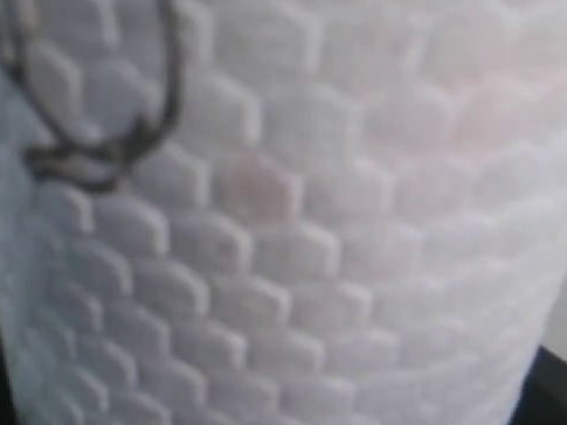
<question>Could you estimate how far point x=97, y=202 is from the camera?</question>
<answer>The camera is 5.2 centimetres from point x=97, y=202.</answer>
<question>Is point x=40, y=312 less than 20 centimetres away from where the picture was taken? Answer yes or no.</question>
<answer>yes</answer>
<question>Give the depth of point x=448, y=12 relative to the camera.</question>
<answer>About 4.4 centimetres from the camera.</answer>
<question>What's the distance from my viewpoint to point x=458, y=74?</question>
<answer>I'd say 4.7 centimetres.</answer>
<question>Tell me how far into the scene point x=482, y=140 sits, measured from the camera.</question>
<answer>Maybe 5.0 centimetres.</answer>
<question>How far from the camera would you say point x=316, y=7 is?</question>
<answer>Its depth is about 4.3 centimetres.</answer>
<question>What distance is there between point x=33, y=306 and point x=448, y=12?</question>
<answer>Straight line: 4.9 centimetres.</answer>
